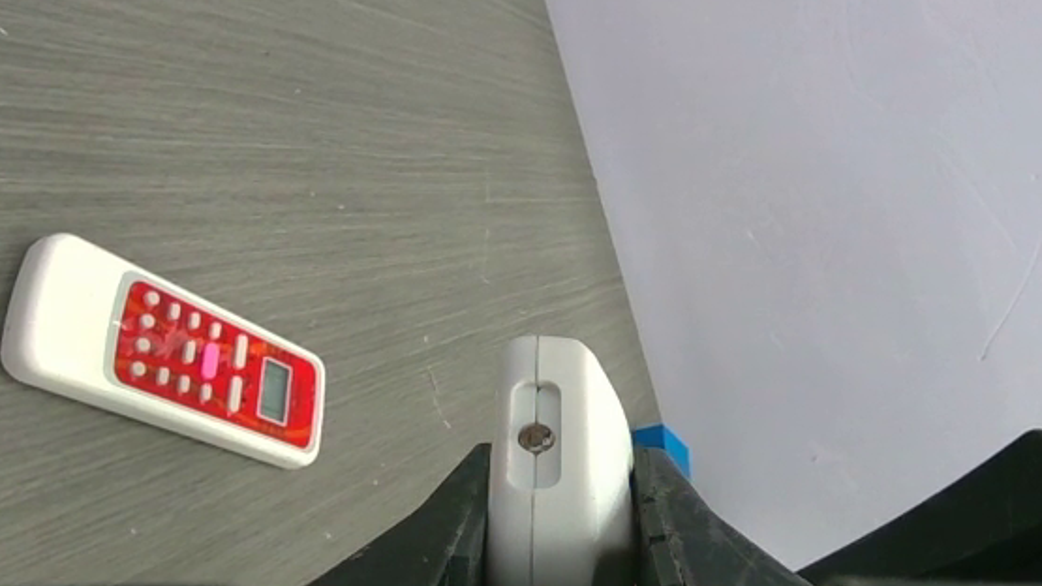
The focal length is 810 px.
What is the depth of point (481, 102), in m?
0.629
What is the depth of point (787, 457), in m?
0.820
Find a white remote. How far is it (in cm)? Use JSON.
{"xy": [121, 340], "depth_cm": 28.6}
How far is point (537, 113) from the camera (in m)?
0.730
